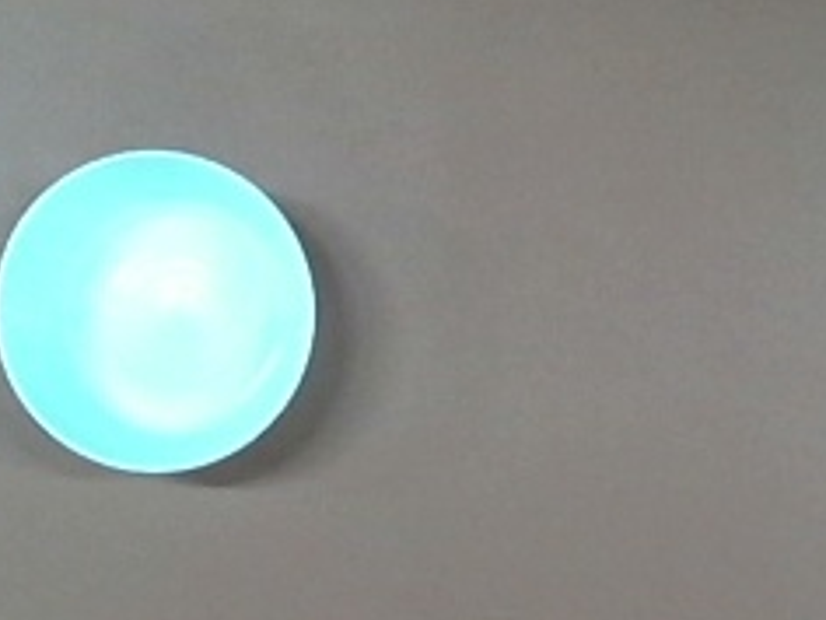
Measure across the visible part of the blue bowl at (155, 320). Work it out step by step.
Physical size ~ 12.3 cm
Opposite edges: (154, 152), (154, 474)
Apparent size = 474 - 152 = 322 px
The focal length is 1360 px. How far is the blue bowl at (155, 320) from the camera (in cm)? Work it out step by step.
Depth = focal length * physical size / apparent size = 1360 * 12.3 / 322 = 52.0 cm
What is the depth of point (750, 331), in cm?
55.0
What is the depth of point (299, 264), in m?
0.514
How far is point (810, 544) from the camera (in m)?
0.552
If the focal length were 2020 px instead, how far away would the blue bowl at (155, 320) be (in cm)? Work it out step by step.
Depth = focal length * physical size / apparent size = 2020 * 12.3 / 322 = 77.2 cm
